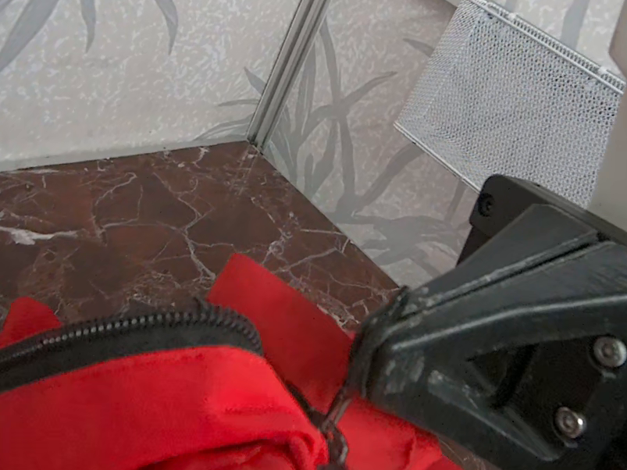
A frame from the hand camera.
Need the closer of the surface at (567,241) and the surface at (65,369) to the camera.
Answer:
the surface at (65,369)
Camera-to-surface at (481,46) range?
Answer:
~69.9 cm
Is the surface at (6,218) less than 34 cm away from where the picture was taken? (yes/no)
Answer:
no
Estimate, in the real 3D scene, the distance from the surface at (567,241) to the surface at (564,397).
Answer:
~3.8 cm
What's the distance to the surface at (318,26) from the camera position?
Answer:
~87.5 cm
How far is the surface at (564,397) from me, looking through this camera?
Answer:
~14.3 cm
